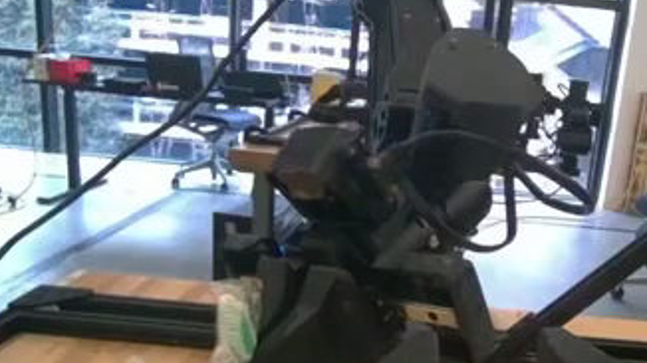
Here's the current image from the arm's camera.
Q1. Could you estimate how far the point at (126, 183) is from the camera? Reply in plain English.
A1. The range from the camera to the point at (126, 183) is 480.8 cm.

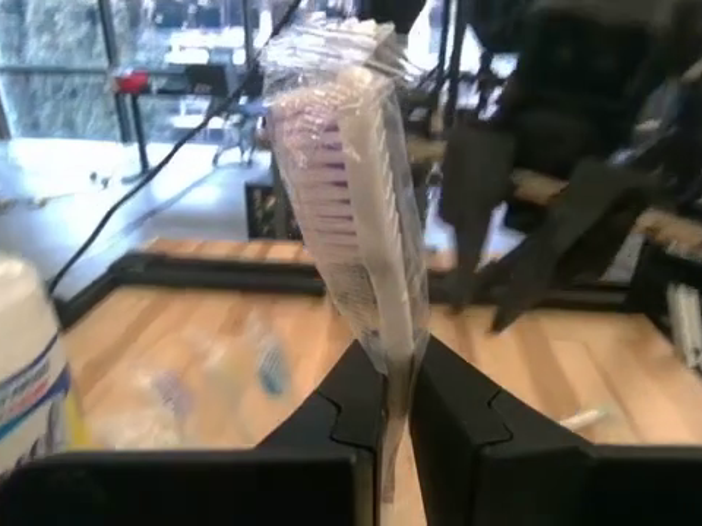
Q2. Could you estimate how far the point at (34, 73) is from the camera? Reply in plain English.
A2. The range from the camera to the point at (34, 73) is 456.5 cm.

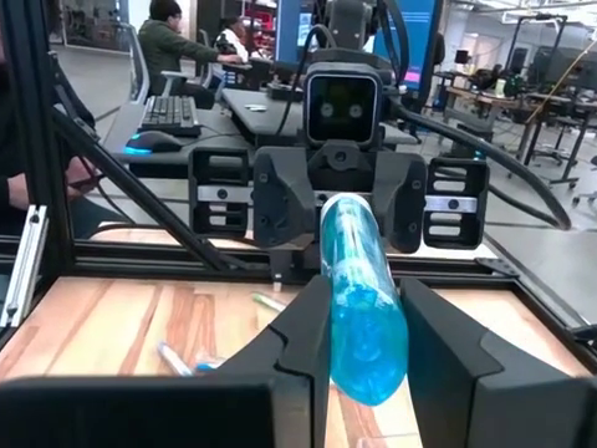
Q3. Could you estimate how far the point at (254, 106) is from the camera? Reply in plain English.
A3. The range from the camera to the point at (254, 106) is 119.9 cm.

